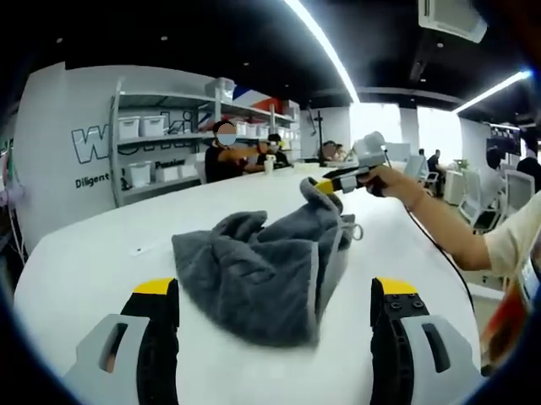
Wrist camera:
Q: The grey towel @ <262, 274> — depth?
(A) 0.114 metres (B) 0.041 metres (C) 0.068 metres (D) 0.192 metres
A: (D) 0.192 metres
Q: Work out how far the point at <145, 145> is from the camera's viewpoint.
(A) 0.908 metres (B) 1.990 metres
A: (B) 1.990 metres
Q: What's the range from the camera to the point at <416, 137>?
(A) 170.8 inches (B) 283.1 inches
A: (A) 170.8 inches
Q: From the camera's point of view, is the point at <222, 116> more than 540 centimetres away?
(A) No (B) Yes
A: (A) No
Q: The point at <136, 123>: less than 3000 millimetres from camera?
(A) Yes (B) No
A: (A) Yes
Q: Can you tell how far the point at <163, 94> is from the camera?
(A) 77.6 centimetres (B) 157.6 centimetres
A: (B) 157.6 centimetres
